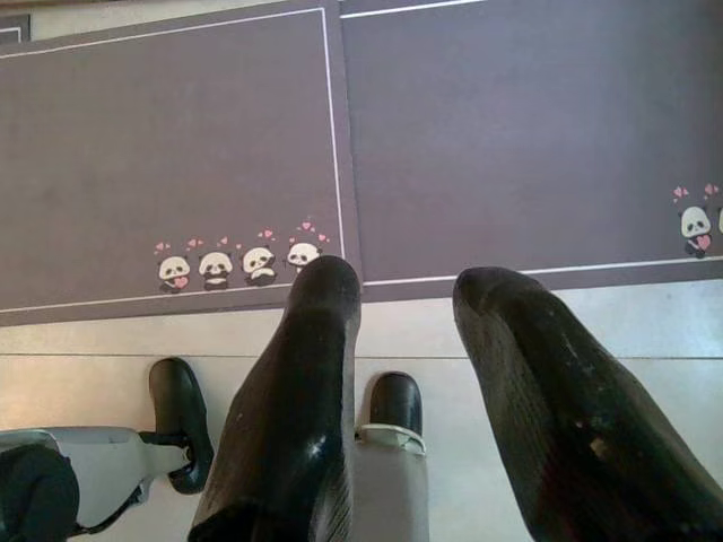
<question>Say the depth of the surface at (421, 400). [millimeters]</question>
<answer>622</answer>
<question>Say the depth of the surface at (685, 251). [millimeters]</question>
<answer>598</answer>
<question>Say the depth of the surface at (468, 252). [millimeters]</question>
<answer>629</answer>
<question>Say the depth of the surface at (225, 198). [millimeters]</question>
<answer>675</answer>
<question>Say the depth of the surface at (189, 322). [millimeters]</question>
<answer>673</answer>
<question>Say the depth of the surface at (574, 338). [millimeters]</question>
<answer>66</answer>
